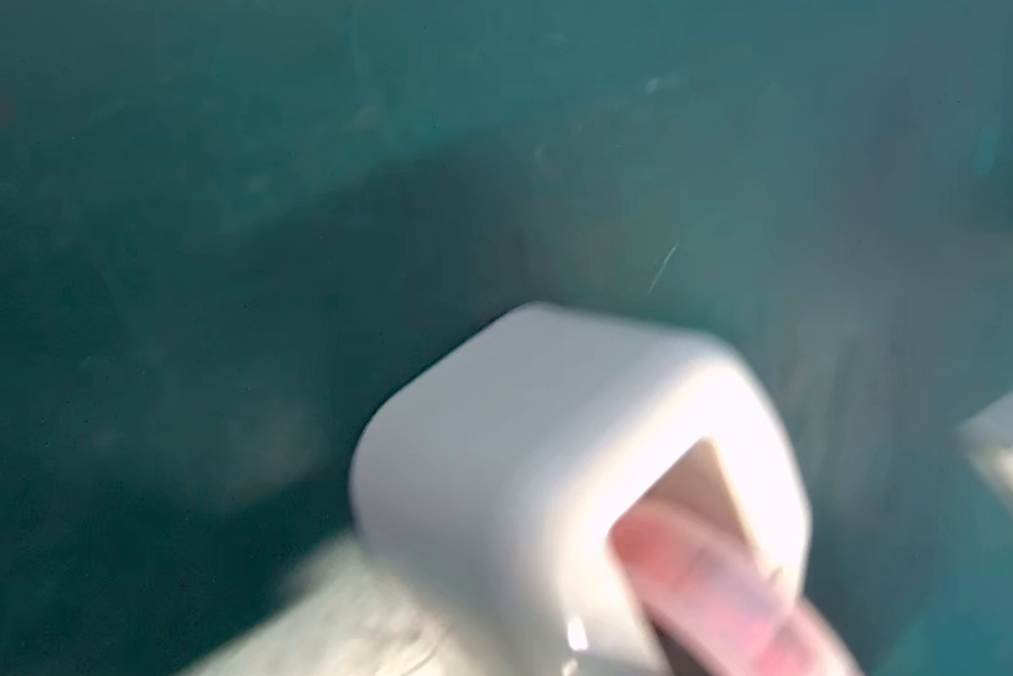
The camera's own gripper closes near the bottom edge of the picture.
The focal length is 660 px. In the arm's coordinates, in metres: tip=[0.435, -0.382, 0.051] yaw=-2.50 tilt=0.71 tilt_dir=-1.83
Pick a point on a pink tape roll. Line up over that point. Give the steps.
Pink tape roll: pixel (761, 646)
Going straight down, the gripper lands at: (556, 672)
Error right in the image ~ 0.025 m
Error up in the image ~ 0.003 m
Image right, in the arm's axes = (cos(yaw), sin(yaw)) = (cos(-2.50), sin(-2.50)) = (-0.801, -0.598)
Image up, in the arm's axes = (-sin(yaw), cos(yaw)) = (0.598, -0.801)
Move = error right * image right + error up * image up = 0.025 * (-0.801, -0.598) + 0.003 * (0.598, -0.801) = (-0.018, -0.017) m
New position = tip + move = (0.435, -0.382) + (-0.018, -0.017) = (0.417, -0.399) m
Length of the move = sqrt((-0.018)**2 + (-0.017)**2) = 0.025 m
Lined up already (within 0.02 m)? 0.025 >= 0.02, so no
